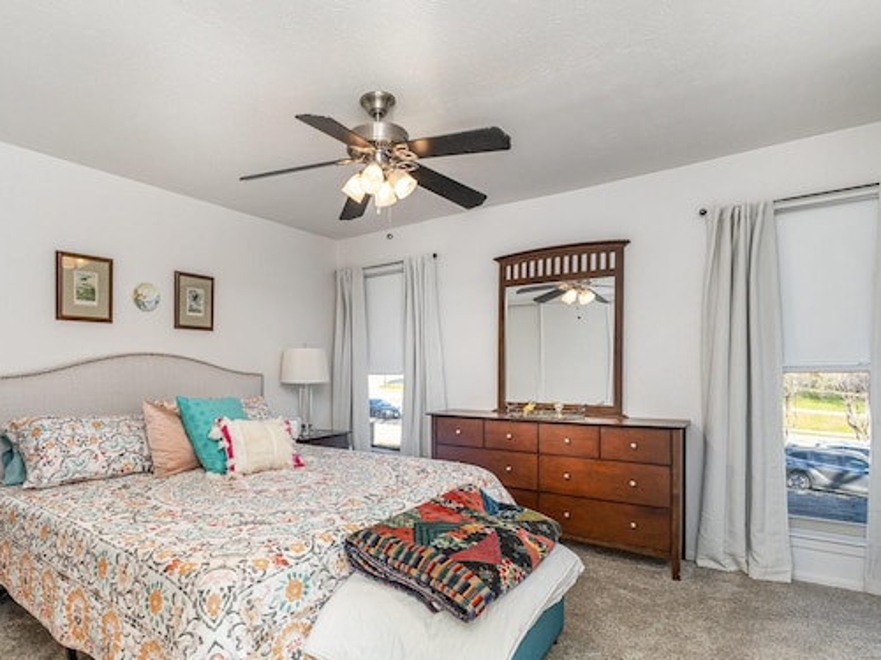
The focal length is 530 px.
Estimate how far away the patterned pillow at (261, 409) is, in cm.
367.4
